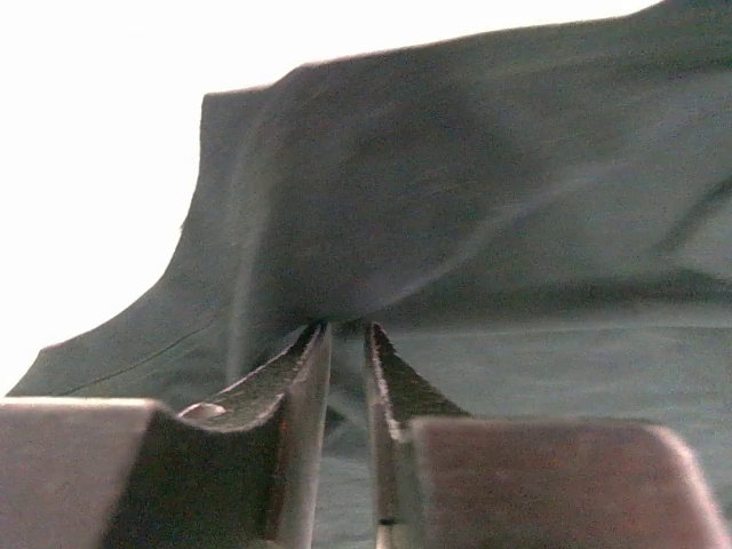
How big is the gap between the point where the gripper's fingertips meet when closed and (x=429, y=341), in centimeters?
4.2

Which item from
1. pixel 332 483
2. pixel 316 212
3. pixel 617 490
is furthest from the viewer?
pixel 332 483

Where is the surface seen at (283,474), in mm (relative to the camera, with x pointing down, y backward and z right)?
(29, -67, -12)

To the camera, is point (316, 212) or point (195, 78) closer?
point (195, 78)

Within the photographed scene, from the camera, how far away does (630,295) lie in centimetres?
17.4

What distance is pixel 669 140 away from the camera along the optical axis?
136 mm

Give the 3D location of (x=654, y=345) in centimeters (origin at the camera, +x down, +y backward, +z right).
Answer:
(3.0, -19.3, 12.7)

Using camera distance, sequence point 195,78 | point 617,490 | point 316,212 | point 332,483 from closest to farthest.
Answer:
point 617,490 < point 195,78 < point 316,212 < point 332,483

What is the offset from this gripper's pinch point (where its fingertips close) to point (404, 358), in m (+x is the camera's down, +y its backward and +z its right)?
(0.015, -0.031, 0.022)

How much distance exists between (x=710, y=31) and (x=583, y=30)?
0.04 metres

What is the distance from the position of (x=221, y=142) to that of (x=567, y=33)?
9.9cm

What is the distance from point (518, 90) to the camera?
0.12 meters

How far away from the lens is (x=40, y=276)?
0.15 metres

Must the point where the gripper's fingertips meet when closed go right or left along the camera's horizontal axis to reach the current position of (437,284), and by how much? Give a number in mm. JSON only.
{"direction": "right", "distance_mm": 32}

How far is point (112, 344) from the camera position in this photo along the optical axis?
168mm

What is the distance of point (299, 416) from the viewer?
8.1cm

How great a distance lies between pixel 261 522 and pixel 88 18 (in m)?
0.12

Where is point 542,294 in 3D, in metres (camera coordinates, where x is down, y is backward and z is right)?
(0.006, -0.168, 0.067)

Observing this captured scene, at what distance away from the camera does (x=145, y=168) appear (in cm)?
13.0

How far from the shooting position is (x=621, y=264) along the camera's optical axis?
0.17 metres

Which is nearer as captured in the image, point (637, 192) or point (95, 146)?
point (95, 146)

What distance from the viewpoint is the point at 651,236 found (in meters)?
0.16

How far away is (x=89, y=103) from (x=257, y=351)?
9.2 centimetres

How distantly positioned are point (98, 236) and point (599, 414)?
0.23 m

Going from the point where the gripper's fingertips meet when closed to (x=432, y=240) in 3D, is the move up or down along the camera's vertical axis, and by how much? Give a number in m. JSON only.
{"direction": "up", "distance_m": 0.030}

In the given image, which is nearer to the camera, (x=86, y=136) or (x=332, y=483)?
(x=86, y=136)

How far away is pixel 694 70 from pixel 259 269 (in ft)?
0.46
